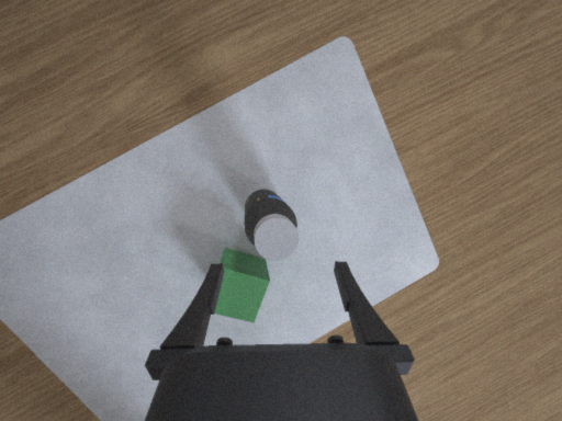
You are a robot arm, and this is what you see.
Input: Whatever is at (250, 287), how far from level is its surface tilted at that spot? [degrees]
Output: ~0°.
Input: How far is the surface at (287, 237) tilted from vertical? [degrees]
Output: ~90°.
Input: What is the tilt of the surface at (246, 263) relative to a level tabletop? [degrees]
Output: ~90°.
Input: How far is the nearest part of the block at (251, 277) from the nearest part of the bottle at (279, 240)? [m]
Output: ~0.036 metres.
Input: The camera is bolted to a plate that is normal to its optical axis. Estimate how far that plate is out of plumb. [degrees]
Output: ~76°.
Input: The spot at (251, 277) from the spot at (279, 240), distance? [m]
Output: ~0.087 metres.
